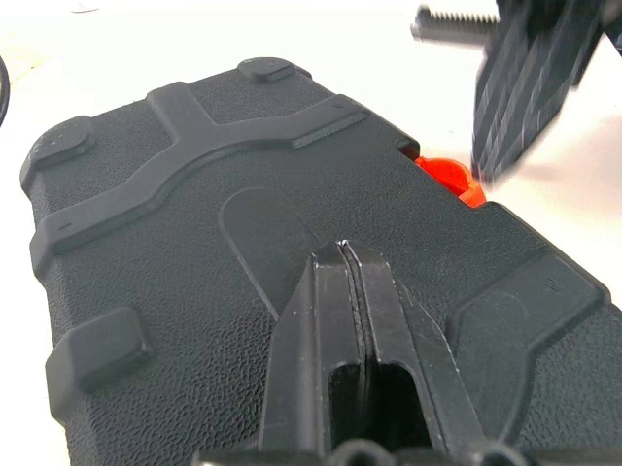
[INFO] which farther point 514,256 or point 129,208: Point 129,208.
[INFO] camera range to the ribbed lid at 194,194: 13.9 cm.
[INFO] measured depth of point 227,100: 17.4 cm.
